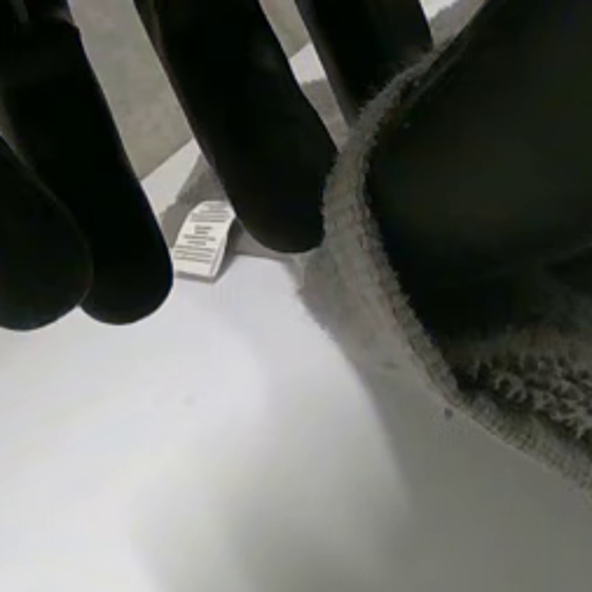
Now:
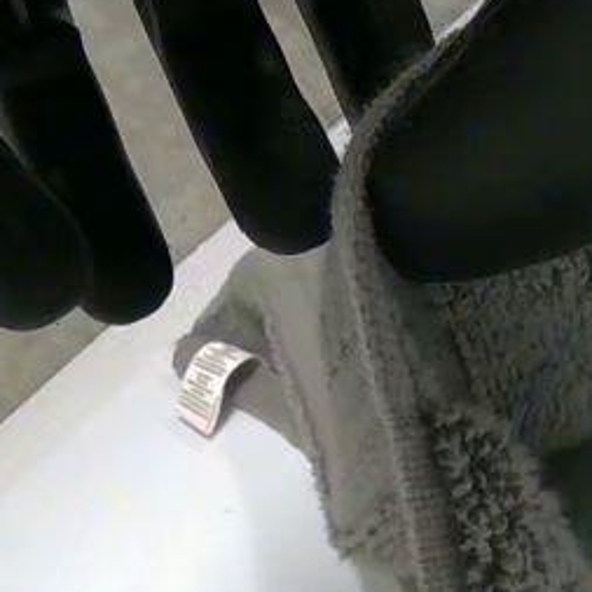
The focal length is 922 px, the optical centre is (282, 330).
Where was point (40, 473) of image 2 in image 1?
[0, 375]
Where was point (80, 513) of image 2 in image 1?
[39, 411]
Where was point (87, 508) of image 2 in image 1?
[46, 406]
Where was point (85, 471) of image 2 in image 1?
[45, 371]
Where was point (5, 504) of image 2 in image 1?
out of view
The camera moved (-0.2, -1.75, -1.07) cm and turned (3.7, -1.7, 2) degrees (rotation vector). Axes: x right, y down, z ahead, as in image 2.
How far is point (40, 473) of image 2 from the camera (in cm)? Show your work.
In image 1: (0, 375)
Lens distortion: small
Corrected for the turn = (0, 375) rotated by (-3.7, 1.7, -2) degrees = (31, 444)
Shift in y = 444 - 473 = -29 px
Pixels from centre = 444 - 330 = 114 px
Depth = (focal length * move down - pixels from centre * move ahead) / shift = (922 * (-1.75) - 114 * (-1.07)) / (-29) = (-1613.5 - (-121.98)) / (-29) = -1491.52 / (-29) = 51.4 cm
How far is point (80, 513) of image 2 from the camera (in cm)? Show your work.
In image 1: (39, 411)
Lens distortion: small
Corrected for the turn = (39, 411) rotated by (-3.7, 1.7, -2) degrees = (70, 479)
Shift in y = 479 - 513 = -34 px
Pixels from centre = 479 - 330 = 149 px
Depth = (focal length * move down - pixels from centre * move ahead) / shift = (922 * (-1.75) - 149 * (-1.07)) / (-34) = (-1613.5 - (-159.43)) / (-34) = -1454.07 / (-34) = 42.8 cm
